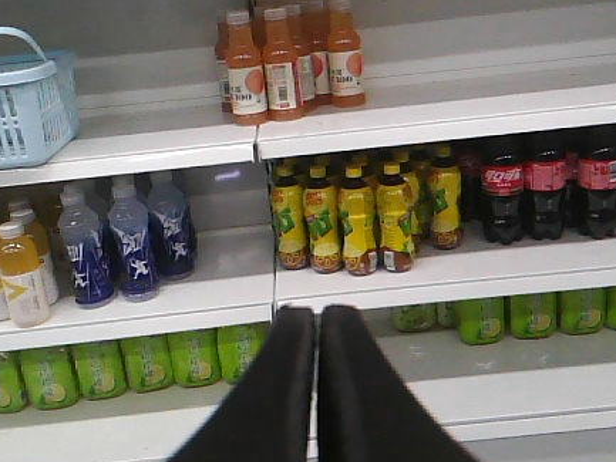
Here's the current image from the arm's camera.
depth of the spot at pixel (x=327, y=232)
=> ~1.31 m.
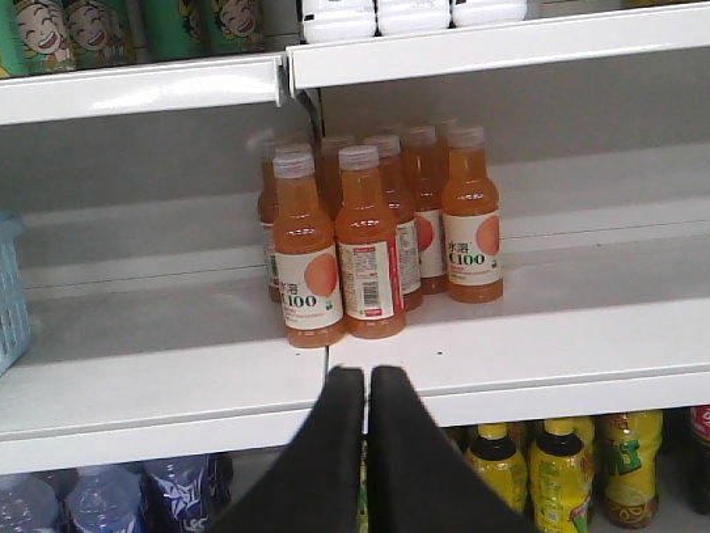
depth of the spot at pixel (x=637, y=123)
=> ~0.83 m.
